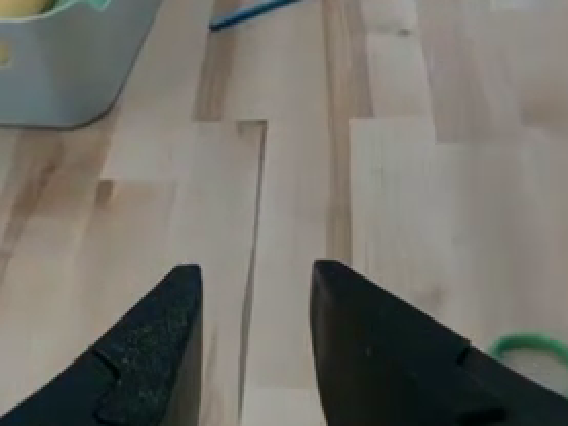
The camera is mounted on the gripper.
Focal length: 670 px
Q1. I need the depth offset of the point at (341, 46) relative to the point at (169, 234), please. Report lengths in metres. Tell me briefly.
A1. Looks like 0.084 metres.

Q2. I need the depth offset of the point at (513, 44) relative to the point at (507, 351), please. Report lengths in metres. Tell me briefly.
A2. Looks like 0.121 metres.

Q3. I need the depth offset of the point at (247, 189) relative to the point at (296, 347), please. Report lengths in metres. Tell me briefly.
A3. Looks like 0.056 metres.

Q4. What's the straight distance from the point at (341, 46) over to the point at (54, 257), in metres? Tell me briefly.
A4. About 0.211 metres apart.

